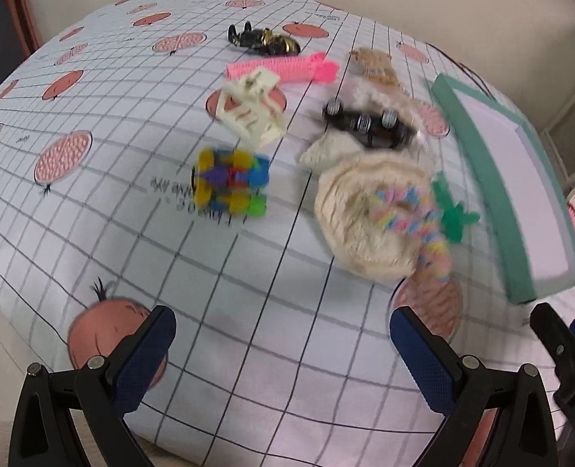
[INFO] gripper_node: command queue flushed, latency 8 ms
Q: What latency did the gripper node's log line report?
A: 8 ms
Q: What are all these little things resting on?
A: They are on a table covered with a light cloth that has a printed pattern.
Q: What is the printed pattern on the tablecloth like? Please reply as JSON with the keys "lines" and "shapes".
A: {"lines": "thin, dark, curving lines", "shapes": "reddish round spots"}
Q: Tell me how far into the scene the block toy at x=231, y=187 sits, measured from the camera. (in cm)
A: Approx. 12.6 cm.
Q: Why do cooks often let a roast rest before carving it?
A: Resting helps the meat hold on to its juices when it is cut.
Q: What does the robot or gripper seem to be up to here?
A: Possibly picking up or sorting small objects
